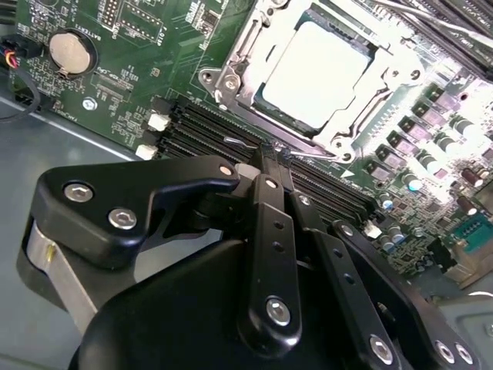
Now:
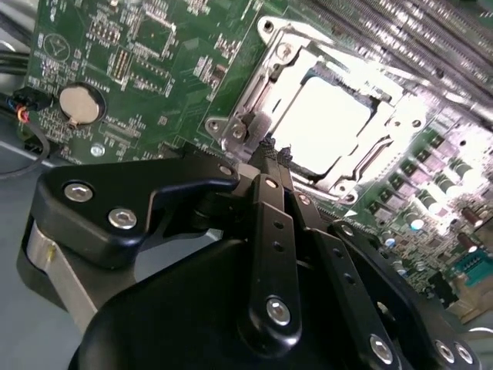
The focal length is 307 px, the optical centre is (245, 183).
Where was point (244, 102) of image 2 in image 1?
[237, 49]
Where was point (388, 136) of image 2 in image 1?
[386, 89]
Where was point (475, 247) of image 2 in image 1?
[475, 210]
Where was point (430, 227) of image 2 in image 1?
[429, 189]
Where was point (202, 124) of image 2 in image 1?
[195, 75]
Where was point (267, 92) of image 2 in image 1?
[261, 39]
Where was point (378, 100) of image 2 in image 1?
[376, 48]
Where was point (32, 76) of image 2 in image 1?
[22, 23]
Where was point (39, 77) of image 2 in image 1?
[29, 24]
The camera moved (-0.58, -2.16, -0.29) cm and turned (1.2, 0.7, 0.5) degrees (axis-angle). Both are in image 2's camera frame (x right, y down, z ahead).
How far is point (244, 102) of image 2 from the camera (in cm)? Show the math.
Match in image 1: (237, 49)
Lens distortion: small
Without the rotation = (237, 49) rotated by (-1.2, -0.7, -0.5) degrees = (232, 57)
Shift in y = 57 − 102 = -45 px
Pixels from centre = 57 − 183 = -126 px
Depth = (focal length × move down − pixels from centre × move ahead) / shift = (307 × (-2.16) − (-126) × (-0.29)) / (-45) = (-663.12 − 36.54) / (-45) = -699.66 / (-45) = 15.5 cm
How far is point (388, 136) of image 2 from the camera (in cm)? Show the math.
Match in image 1: (386, 89)
Lens distortion: small
Without the rotation = (386, 89) rotated by (-1.2, -0.7, -0.5) degrees = (380, 95)
Shift in y = 95 − 136 = -41 px
Pixels from centre = 95 − 183 = -88 px
Depth = (focal length × move down − pixels from centre × move ahead) / shift = (307 × (-2.16) − (-88) × (-0.29)) / (-41) = (-663.12 − 25.52) / (-41) = -688.64 / (-41) = 16.8 cm
